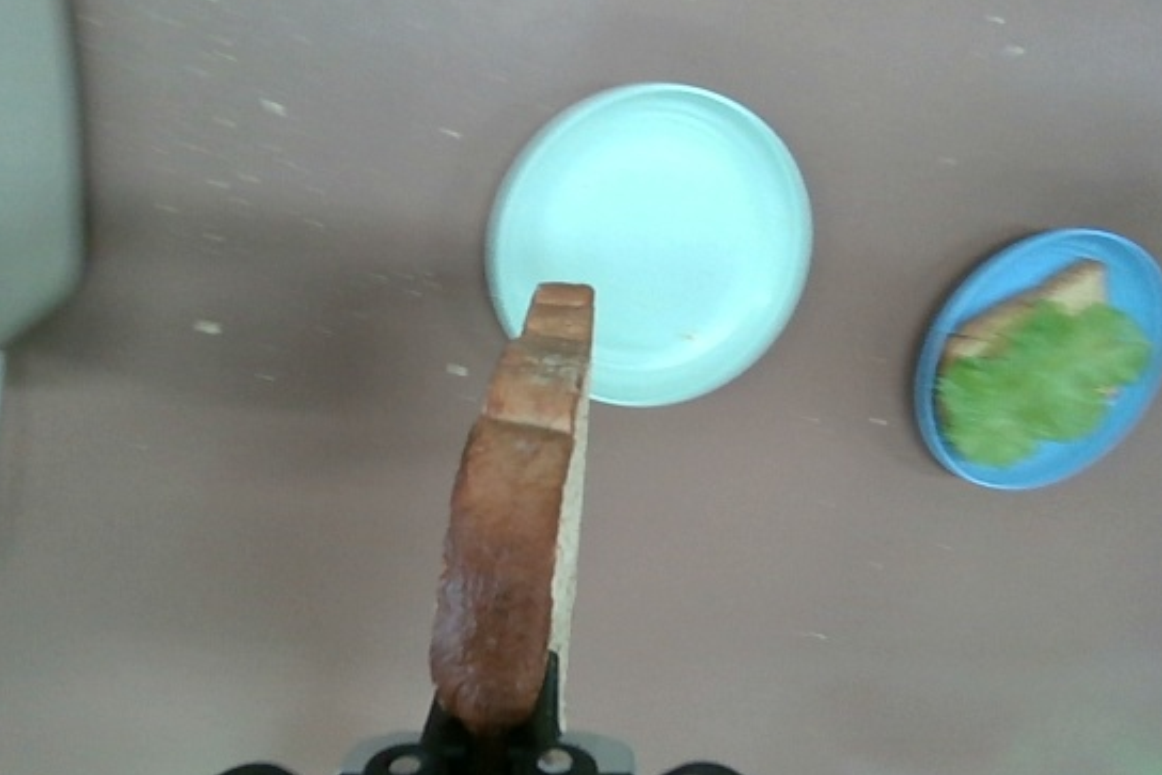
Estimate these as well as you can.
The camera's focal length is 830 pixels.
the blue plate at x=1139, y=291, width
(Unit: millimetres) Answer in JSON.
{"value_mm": 203}
